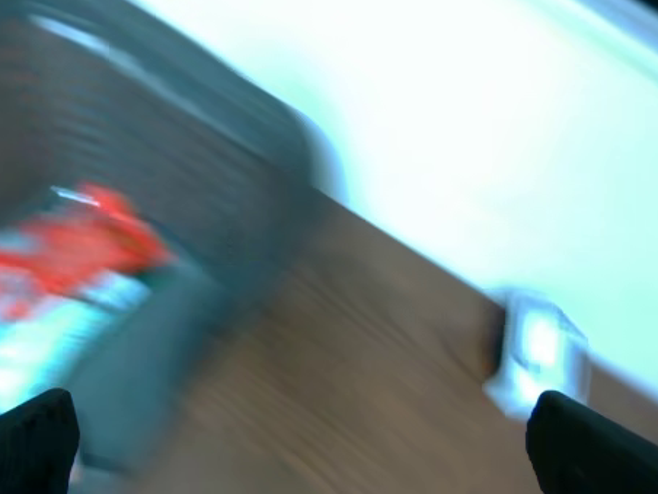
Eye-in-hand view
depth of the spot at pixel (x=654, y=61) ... 40 cm
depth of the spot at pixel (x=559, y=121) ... 47 cm
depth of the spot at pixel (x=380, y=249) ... 69 cm
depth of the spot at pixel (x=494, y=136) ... 51 cm
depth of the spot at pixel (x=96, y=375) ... 45 cm
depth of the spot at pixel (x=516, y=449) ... 61 cm
